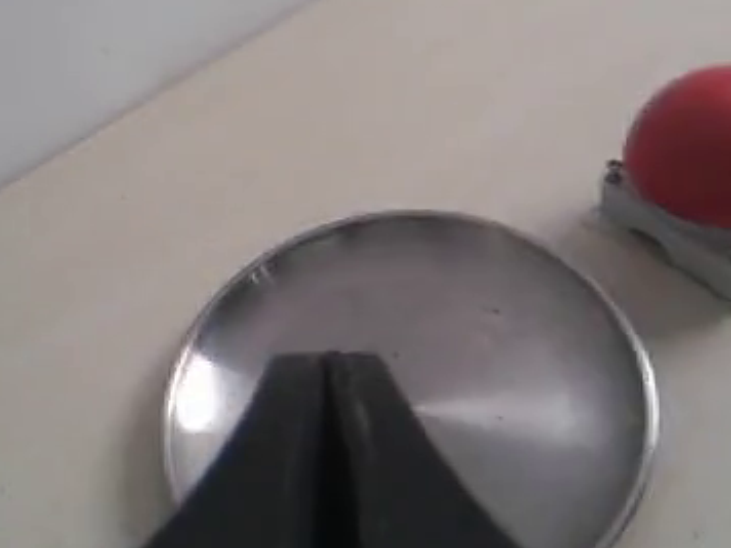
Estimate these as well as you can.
the spot at pixel (89, 501) distance from lens (centimeters): 43.2
depth order the spot at pixel (526, 339) vs the spot at pixel (109, 9) - farther: spot at pixel (109, 9)
Distance (the spot at pixel (701, 257), the plate seen at (493, 327)) (centimeters): 9.3
